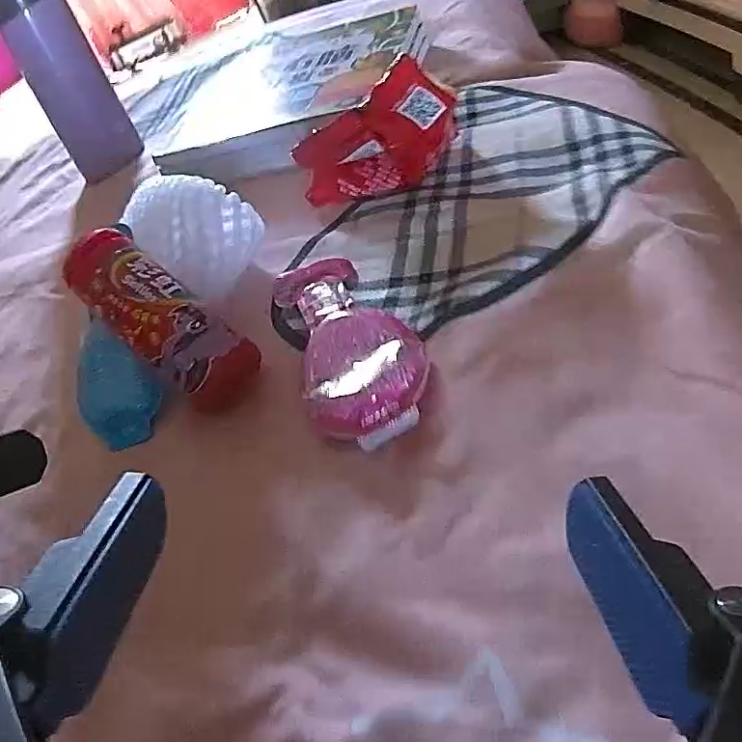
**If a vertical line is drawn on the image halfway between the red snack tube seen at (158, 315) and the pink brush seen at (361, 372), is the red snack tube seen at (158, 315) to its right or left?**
left

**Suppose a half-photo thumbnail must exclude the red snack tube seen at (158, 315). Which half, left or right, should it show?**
right

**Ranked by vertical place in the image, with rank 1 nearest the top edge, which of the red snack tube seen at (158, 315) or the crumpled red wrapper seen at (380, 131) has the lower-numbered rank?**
the crumpled red wrapper

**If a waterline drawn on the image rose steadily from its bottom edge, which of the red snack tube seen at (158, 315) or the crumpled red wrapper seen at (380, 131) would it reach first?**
the red snack tube

